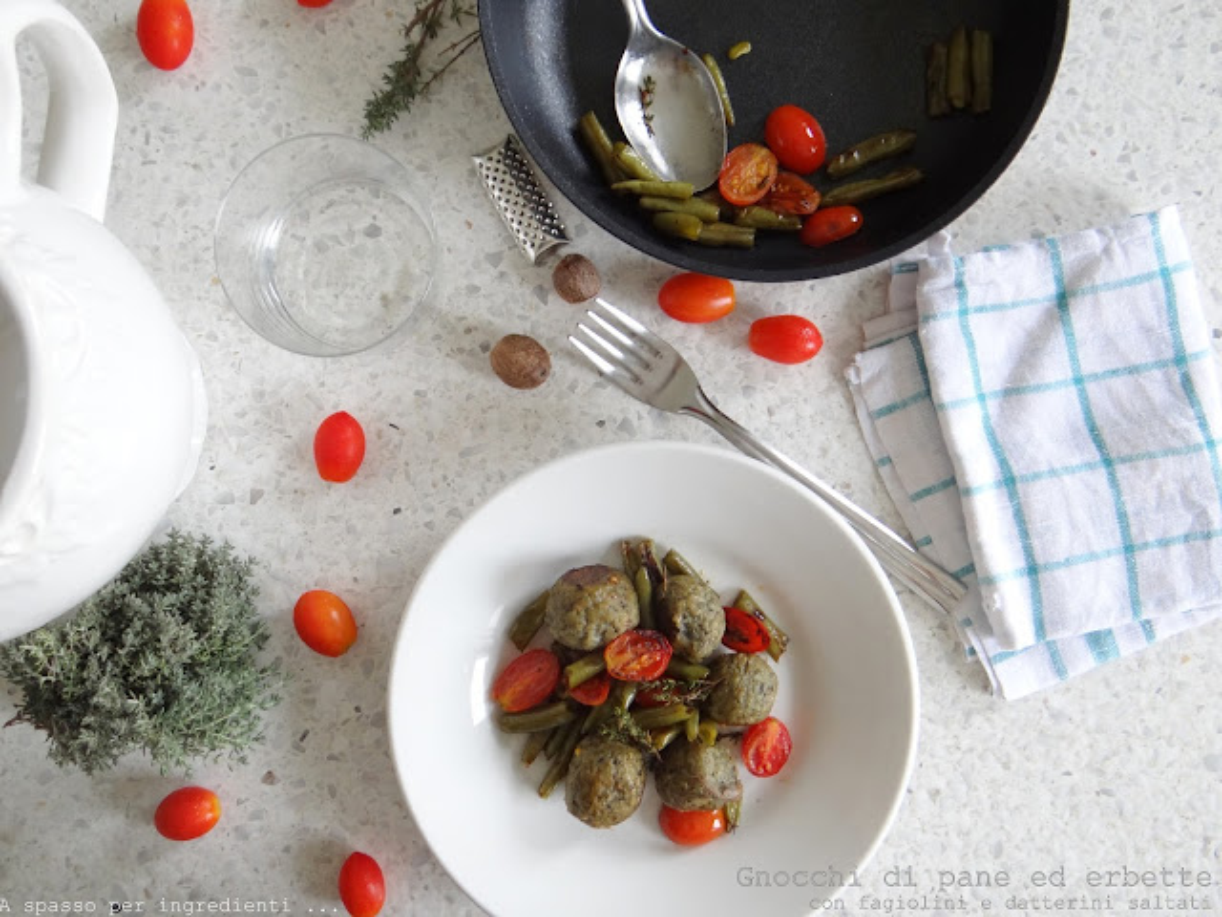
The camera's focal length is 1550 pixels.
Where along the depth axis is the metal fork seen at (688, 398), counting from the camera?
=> roughly 637 mm
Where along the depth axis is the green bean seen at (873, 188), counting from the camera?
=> roughly 631 mm
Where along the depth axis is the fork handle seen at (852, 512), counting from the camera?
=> roughly 640 mm
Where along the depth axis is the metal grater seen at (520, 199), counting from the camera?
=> roughly 643 mm
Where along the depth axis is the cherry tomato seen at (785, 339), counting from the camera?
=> roughly 636 mm
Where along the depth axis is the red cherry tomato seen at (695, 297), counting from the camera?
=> roughly 635 mm
